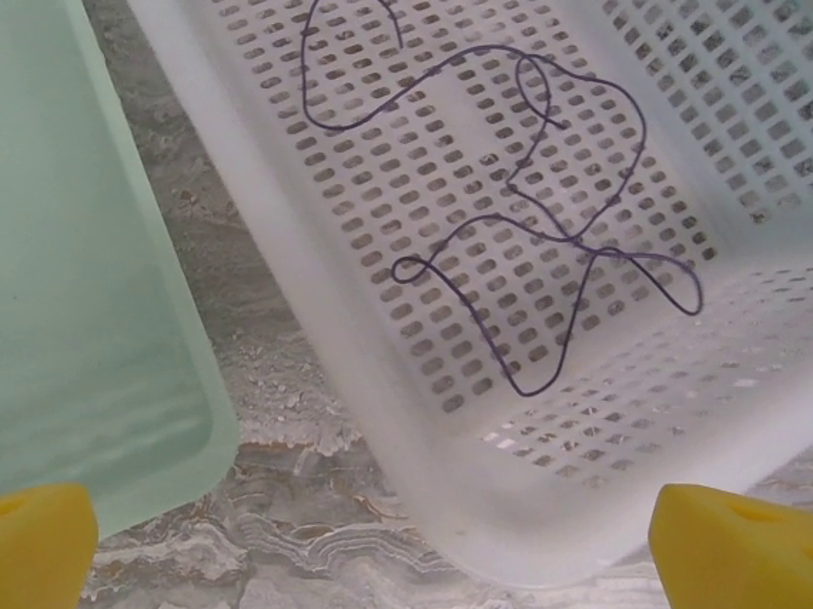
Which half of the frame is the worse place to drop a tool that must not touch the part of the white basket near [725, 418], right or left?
Right
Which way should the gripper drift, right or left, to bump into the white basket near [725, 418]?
Right
